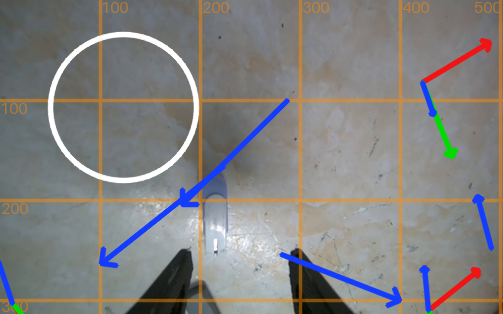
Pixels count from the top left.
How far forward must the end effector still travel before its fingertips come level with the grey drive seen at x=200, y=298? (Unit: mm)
Close to 15 mm.
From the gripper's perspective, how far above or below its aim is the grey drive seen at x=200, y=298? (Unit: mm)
A correction of 70 mm down.
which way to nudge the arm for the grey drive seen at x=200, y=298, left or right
From what I can see, left.
